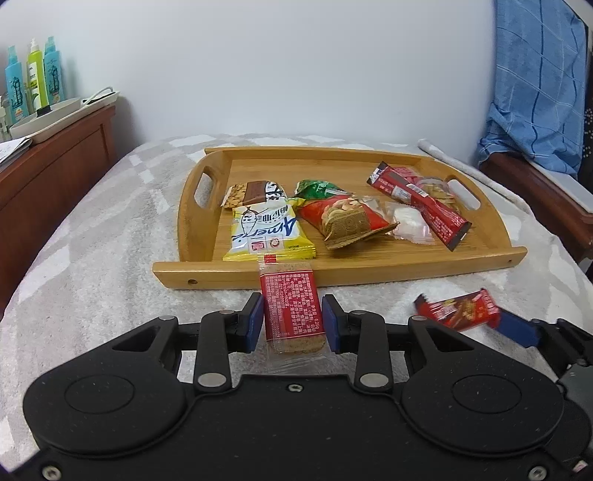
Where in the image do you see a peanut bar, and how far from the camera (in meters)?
(256, 192), 0.292 meters

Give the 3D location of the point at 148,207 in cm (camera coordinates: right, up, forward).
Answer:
(-17.7, 3.2, 29.9)

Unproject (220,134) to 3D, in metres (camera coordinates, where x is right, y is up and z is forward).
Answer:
(-0.168, 0.223, 0.581)

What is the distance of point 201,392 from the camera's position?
5.6cm

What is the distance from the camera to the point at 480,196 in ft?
0.996

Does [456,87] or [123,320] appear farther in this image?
[456,87]

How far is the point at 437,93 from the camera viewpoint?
22.29 inches

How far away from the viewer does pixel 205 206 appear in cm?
28.6

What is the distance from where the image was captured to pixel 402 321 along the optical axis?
0.203 meters

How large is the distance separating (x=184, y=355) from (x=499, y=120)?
0.777 metres

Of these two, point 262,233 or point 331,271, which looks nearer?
point 331,271

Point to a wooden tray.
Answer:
(345, 267)

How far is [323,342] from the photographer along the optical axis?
14.2 cm

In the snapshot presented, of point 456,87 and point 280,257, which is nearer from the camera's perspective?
point 280,257

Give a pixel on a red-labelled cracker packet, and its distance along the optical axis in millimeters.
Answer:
(293,305), 151 millimeters

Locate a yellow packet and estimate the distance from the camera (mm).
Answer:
(267, 231), 234 mm

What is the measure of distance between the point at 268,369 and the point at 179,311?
86mm

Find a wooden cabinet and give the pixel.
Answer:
(48, 178)

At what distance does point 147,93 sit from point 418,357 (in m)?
0.700

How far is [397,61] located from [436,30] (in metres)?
0.144

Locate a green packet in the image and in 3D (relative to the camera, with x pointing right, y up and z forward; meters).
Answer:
[319,189], at (0.026, 0.047, 0.290)

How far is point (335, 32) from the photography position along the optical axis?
480 millimetres

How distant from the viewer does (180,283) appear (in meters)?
0.202
